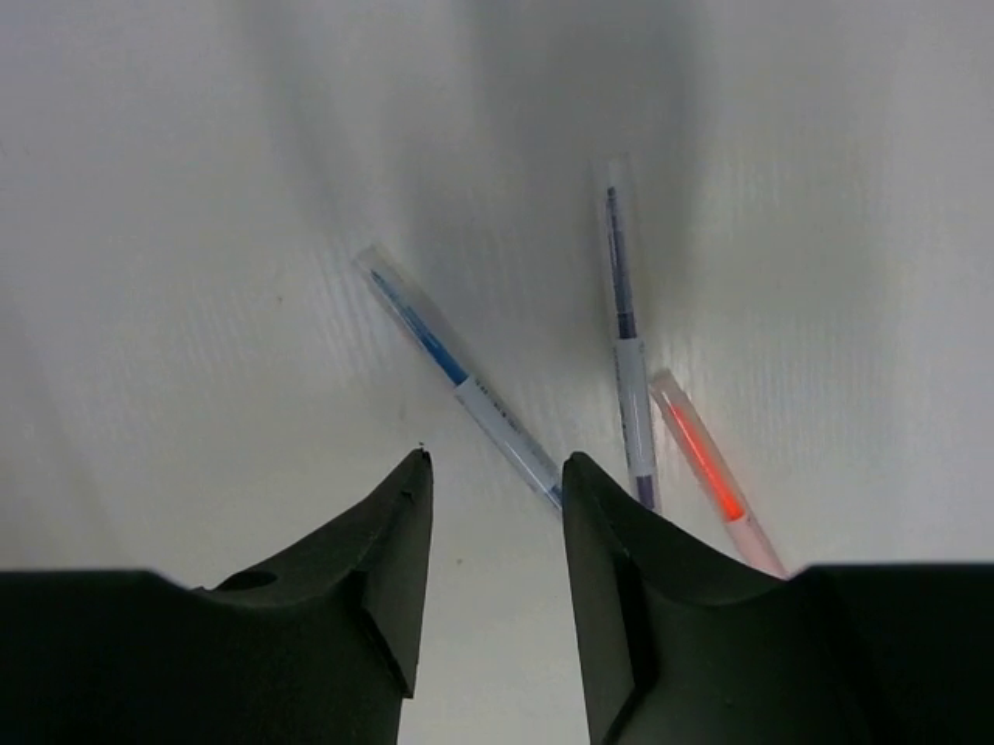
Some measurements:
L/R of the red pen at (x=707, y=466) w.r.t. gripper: Right
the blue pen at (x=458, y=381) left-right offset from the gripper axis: Left 13 mm
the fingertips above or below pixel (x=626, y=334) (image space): Below
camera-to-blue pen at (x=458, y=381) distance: 209 mm
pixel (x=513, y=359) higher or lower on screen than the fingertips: Higher
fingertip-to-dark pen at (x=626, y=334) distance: 71 mm
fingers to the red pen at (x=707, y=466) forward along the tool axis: 31 mm
